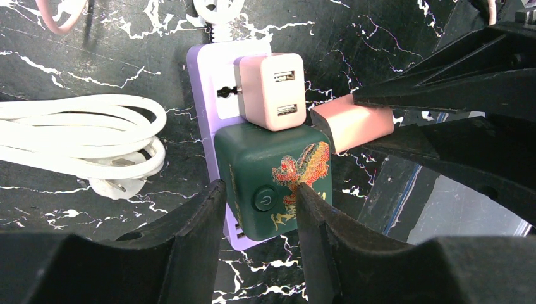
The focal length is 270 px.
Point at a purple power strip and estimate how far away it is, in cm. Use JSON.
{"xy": [211, 58], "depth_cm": 16.5}
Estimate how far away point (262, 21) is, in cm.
20.6
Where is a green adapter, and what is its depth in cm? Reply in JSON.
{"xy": [270, 161], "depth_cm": 13.9}
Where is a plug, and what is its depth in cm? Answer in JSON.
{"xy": [270, 80], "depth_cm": 14.2}
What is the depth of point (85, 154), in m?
0.149
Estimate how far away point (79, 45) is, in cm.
16.2
